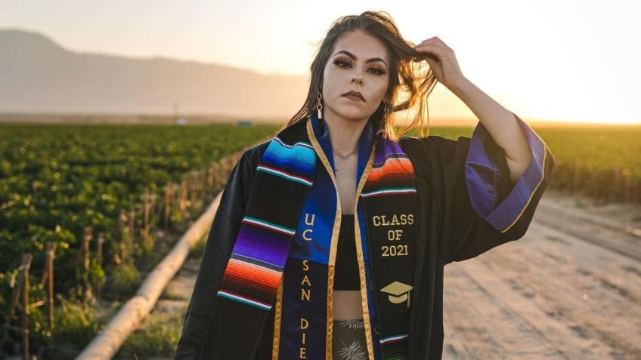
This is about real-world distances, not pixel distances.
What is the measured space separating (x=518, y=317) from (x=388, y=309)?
3746 mm

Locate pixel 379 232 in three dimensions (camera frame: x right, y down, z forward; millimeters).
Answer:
(184, 164, 2168)

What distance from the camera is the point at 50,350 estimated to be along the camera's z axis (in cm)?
493

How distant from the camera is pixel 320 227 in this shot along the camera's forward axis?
2.15 metres

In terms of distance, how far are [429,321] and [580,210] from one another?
1156cm

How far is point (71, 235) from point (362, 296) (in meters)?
5.18

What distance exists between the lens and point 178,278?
23.1ft

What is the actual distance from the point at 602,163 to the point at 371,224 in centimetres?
1734

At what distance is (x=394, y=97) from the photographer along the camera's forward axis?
8.08 ft

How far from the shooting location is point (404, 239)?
86.4 inches

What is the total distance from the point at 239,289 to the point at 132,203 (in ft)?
25.5

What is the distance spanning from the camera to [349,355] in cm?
219

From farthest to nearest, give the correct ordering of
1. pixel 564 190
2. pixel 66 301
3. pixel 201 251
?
pixel 564 190 → pixel 201 251 → pixel 66 301

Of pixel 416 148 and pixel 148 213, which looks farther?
pixel 148 213

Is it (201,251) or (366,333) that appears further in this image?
(201,251)

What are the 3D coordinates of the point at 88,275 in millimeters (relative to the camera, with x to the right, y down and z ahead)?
(-2068, 850, 6238)

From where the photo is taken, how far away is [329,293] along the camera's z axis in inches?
83.7

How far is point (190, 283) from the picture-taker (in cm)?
685

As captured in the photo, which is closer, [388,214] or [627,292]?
[388,214]

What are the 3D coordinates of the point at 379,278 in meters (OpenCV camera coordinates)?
(0.18, 0.30, 2.14)

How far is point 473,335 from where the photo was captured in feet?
16.7

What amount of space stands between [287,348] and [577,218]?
34.4ft

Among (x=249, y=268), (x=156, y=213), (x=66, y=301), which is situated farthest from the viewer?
(x=156, y=213)
